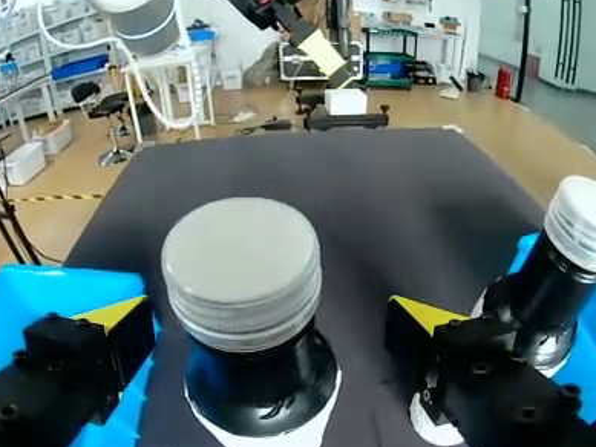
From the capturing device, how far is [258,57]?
11.939 feet

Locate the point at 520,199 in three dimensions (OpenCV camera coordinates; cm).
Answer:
(35.1, -2.8, 42.4)

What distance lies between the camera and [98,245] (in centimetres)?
35.6

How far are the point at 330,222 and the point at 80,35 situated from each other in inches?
176.23

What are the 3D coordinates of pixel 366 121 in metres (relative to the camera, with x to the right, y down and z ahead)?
(0.530, -0.766, 2.343)

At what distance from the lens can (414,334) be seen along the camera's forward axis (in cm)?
8.7

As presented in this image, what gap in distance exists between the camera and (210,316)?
66 mm

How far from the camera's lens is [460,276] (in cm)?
32.0

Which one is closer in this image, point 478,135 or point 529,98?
point 478,135

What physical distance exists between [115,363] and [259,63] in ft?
13.312

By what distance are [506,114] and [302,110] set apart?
7.570ft

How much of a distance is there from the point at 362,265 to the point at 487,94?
4355 mm

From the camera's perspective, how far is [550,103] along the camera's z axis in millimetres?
2753

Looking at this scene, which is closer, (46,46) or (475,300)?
(475,300)

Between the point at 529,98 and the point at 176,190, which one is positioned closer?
the point at 176,190

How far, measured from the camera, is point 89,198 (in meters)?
1.769

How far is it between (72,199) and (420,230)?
2.143 m

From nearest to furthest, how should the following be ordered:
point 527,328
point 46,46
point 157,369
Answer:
point 527,328
point 157,369
point 46,46

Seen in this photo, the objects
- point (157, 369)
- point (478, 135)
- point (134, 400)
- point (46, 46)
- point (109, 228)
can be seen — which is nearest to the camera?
point (134, 400)

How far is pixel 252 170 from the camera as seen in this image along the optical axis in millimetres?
500

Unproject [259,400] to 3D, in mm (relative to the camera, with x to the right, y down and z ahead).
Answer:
(-11, 56, 90)

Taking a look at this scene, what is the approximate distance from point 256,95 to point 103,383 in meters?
3.577

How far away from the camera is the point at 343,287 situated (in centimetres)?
32.0
